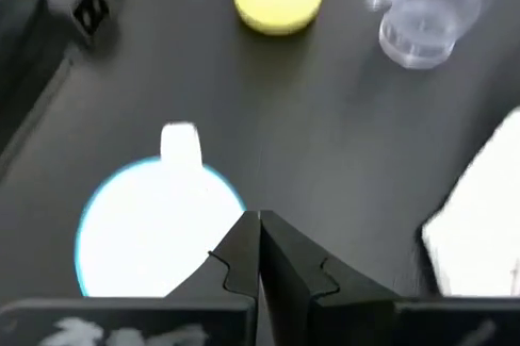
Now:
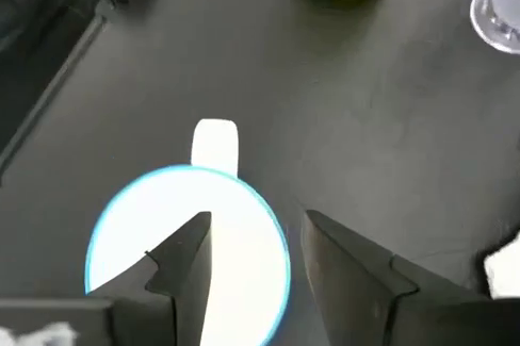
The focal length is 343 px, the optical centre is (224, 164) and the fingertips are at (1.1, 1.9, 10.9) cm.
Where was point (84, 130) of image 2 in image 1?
[59, 163]
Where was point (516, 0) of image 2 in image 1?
[410, 23]
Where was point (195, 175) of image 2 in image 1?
[164, 169]
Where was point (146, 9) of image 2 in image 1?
[110, 51]
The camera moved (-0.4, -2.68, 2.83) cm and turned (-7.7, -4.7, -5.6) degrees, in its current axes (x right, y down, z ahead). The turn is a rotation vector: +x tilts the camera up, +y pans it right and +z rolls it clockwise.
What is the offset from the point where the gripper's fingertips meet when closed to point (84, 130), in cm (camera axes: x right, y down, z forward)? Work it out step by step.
In image 1: (59, 163)
Lens distortion: small
Corrected for the turn = (59, 163) rotated by (7.7, 4.7, 5.6) degrees = (94, 103)
Parallax in y = 103 - 130 = -27 px
Pixels from centre = 103 - 164 = -61 px
Depth = (focal length * move down - pixels from centre * move ahead) / parallax = (343 * (-2.68) - (-61) * 2.83) / (-27) = (-919.24 - (-172.63)) / (-27) = -746.61 / (-27) = 27.7 cm
Right of the camera = (x - centre x) * depth / focal length = (84 - 224) * 27.7 / 343 = -11.3 cm
Down from the camera = (y - centre y) * depth / focal length = (130 - 164) * 27.7 / 343 = -2.7 cm
From the fingertips = (right, down, depth) - fingertips = (-11.3, -2.7, 27.7) - (1.1, 1.9, 10.9) = (-12.4, -4.6, 16.8) cm
Would the fingertips close on that exact spot? no
